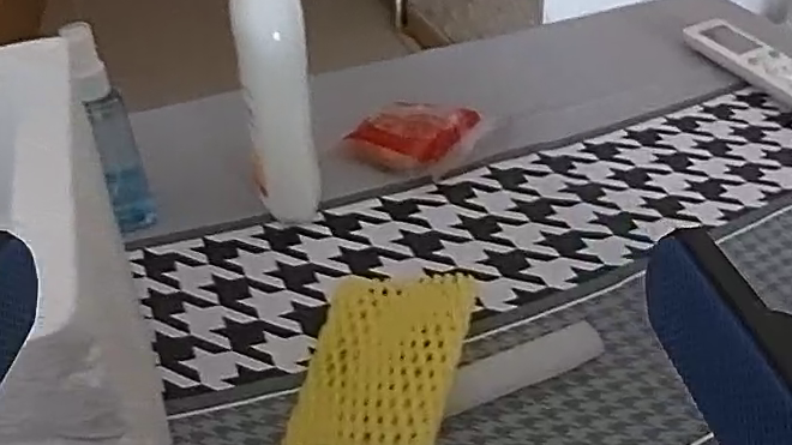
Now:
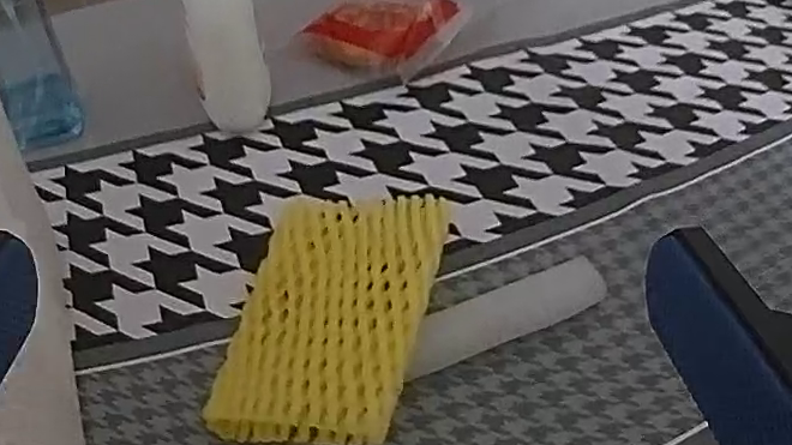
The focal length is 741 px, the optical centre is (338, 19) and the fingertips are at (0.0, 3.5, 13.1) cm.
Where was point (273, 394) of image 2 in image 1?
[339, 426]
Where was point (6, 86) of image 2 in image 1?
[105, 183]
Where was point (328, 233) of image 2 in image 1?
[376, 304]
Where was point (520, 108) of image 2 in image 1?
[532, 202]
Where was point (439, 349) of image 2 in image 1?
[468, 394]
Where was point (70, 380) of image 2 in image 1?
[164, 424]
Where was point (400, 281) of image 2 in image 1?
[437, 340]
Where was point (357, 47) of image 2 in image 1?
[393, 151]
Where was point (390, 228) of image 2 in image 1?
[427, 300]
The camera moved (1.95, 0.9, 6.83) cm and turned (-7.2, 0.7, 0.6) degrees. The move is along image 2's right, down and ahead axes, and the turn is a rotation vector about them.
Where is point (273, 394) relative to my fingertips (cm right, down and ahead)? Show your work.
Same point in image 1: (339, 426)
Lens distortion: too large to triangulate
Depth by eye ≈ 21.1 cm
Right of the camera ≈ -2.1 cm
Down from the camera ≈ 11.8 cm
Offset = (right, down, depth) - fingertips = (-2.1, 11.8, 21.1) - (0.0, 3.5, 13.1) = (-2.1, 8.3, 8.0) cm
Would closing now pinch that exact spot? no
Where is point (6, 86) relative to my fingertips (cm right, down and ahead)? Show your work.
Same point in image 1: (105, 183)
Lens distortion: too large to triangulate
Depth by eye ≈ 34.1 cm
Right of the camera ≈ -16.5 cm
Down from the camera ≈ 3.4 cm
Offset = (right, down, depth) - fingertips = (-16.5, 3.4, 34.1) - (0.0, 3.5, 13.1) = (-16.5, -0.1, 21.0) cm
Would closing now pinch that exact spot? no
